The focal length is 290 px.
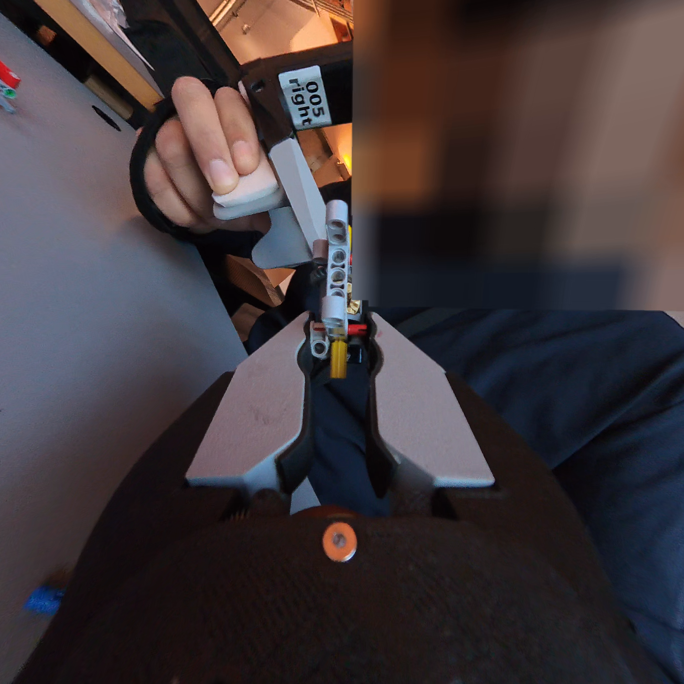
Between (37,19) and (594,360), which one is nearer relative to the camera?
(594,360)

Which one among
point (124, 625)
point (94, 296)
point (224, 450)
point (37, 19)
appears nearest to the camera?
point (124, 625)

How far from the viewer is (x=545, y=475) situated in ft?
0.210

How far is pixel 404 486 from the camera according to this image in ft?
0.226

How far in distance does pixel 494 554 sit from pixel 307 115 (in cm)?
28.3

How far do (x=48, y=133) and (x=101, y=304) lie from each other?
0.207m

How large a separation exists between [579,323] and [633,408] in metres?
0.077

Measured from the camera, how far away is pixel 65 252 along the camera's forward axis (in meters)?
0.171

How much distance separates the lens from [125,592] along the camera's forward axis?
0.144 ft

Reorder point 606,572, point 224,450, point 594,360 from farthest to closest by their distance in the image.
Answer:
point 594,360 > point 606,572 > point 224,450

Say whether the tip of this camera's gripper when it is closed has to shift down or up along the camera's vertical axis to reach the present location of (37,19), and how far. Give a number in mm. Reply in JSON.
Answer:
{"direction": "up", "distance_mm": 399}

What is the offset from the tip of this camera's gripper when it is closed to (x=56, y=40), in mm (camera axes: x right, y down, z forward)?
(-408, -416, 257)

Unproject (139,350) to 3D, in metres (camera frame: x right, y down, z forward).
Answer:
(-0.118, 0.005, 0.167)

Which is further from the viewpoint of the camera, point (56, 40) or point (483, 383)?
point (56, 40)

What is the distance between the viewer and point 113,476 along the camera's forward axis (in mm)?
113

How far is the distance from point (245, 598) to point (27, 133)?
35.1 centimetres

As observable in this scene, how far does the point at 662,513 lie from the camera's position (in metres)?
0.190

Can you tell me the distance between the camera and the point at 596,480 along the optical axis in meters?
0.209

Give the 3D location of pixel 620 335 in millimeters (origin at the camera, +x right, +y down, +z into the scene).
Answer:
(231, -5, 238)

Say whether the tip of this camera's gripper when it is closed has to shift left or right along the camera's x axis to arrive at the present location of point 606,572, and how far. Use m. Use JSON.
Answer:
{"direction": "right", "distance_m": 0.176}

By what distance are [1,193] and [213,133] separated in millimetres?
125

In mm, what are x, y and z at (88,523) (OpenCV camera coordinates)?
(-87, 62, 98)

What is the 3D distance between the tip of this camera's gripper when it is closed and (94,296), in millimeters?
145

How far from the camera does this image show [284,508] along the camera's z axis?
0.190 feet

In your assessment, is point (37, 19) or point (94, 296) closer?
point (94, 296)

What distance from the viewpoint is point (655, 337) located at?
23.3cm

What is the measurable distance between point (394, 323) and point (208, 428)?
249 millimetres
